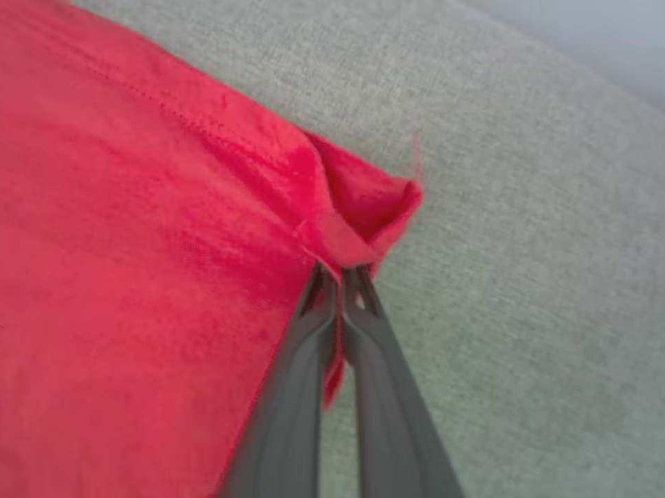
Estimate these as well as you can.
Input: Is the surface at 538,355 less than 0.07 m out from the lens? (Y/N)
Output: N
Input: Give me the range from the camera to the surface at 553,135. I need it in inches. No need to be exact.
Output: About 5 in.
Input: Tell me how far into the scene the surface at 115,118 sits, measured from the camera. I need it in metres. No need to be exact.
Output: Looks like 0.12 m.
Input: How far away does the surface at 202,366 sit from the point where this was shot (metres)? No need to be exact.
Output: Around 0.12 m.
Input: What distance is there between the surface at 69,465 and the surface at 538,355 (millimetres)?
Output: 171 mm
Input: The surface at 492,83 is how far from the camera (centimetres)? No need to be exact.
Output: Maybe 14 cm.
